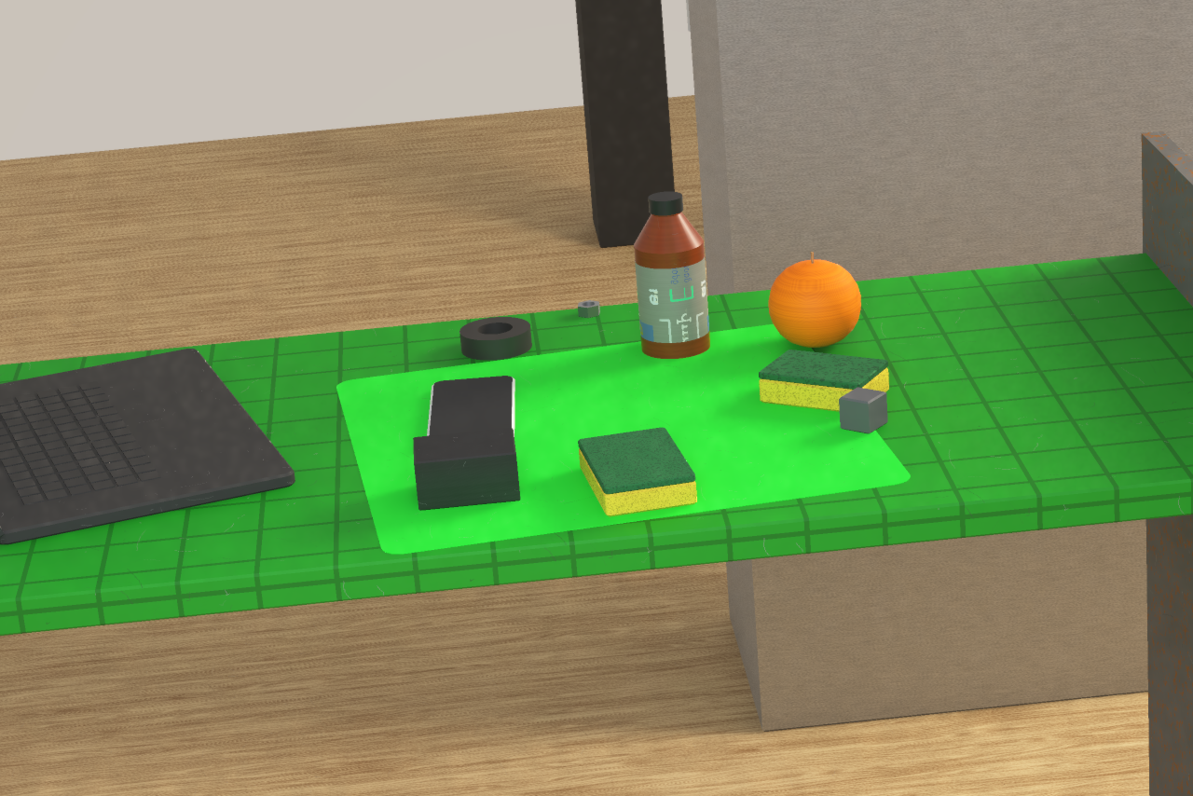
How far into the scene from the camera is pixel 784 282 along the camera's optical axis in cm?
251.4

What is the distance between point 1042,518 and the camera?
2.20 metres

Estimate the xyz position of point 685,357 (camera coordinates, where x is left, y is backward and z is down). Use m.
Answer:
(-0.078, -2.542, -0.036)

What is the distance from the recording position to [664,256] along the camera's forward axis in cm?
250.9

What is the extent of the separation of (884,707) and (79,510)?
1769 mm

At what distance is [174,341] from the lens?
218.88 inches

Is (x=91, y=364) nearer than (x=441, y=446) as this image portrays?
No

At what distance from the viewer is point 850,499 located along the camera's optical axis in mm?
2211

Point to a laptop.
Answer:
(126, 446)

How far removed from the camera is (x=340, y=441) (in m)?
2.41

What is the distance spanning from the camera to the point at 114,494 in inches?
90.83

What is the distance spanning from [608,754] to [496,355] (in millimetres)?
1337

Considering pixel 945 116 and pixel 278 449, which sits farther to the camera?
pixel 945 116

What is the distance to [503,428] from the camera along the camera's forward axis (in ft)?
7.84

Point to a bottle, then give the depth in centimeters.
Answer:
(671, 282), 251.7 centimeters

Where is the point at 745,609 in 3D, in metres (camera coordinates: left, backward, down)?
(-0.202, -3.908, 0.286)

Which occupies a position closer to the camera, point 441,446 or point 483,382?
point 441,446

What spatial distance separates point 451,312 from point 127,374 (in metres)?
3.02

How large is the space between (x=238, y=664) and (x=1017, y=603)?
113.8 centimetres
